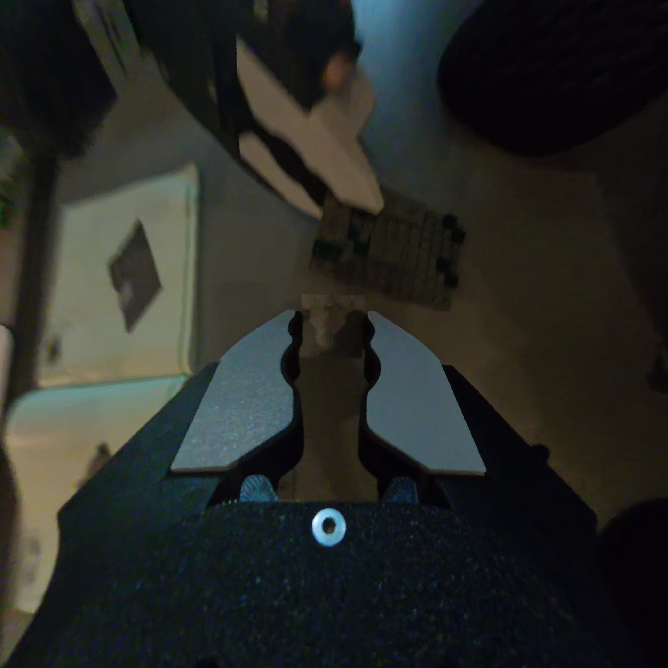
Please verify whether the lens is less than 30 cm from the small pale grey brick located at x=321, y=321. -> yes
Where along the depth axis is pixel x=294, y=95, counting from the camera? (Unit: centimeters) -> 12.0 cm
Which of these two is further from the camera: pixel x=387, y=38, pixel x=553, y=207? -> pixel x=387, y=38
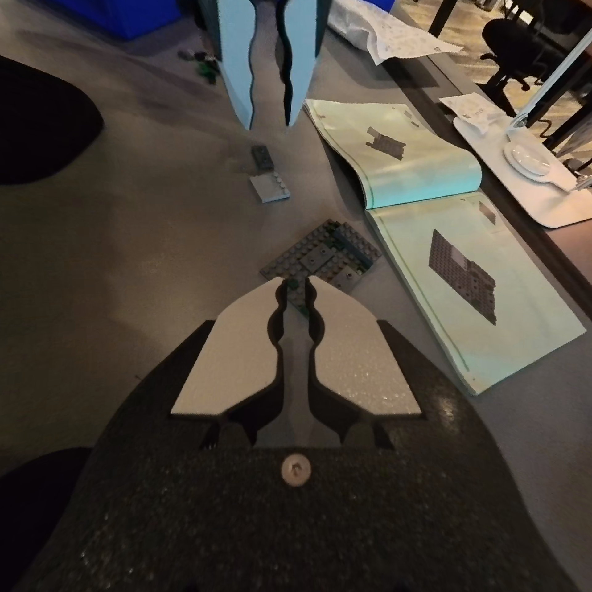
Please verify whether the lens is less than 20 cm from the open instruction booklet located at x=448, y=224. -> no
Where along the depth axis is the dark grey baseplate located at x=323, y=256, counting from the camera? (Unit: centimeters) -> 22.7 cm
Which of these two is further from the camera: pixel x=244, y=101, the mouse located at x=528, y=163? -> the mouse located at x=528, y=163
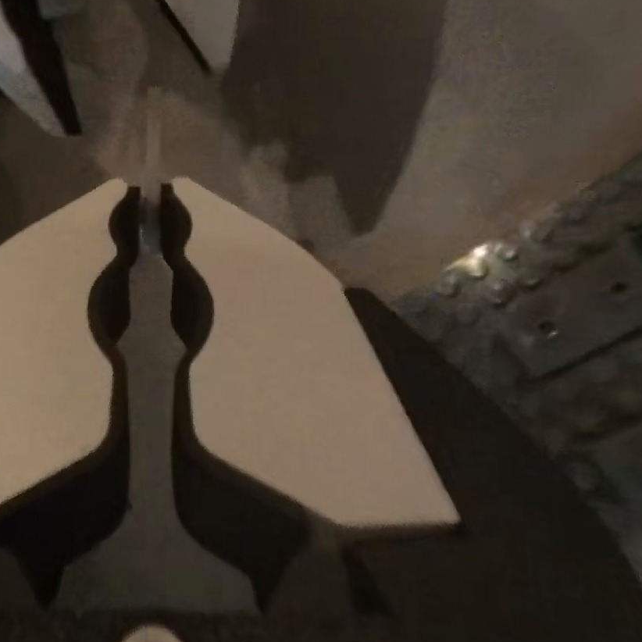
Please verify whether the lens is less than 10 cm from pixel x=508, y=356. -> no
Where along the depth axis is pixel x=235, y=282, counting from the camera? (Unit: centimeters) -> 9.7 cm
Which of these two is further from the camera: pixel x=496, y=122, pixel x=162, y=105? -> pixel x=162, y=105
